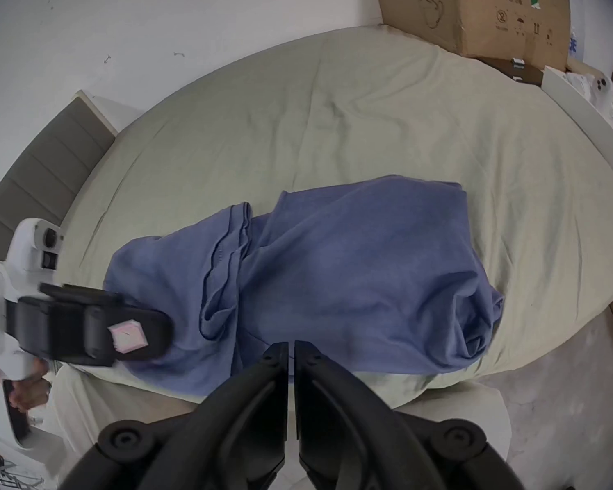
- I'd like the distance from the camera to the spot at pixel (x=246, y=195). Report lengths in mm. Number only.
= 275
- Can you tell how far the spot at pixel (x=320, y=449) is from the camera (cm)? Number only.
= 6.8
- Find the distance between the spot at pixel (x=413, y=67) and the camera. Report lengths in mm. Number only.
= 363
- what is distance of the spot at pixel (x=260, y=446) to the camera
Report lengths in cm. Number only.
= 6.1
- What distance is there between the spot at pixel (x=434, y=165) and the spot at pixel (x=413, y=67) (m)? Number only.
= 0.325
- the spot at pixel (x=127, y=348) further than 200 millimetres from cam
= No.
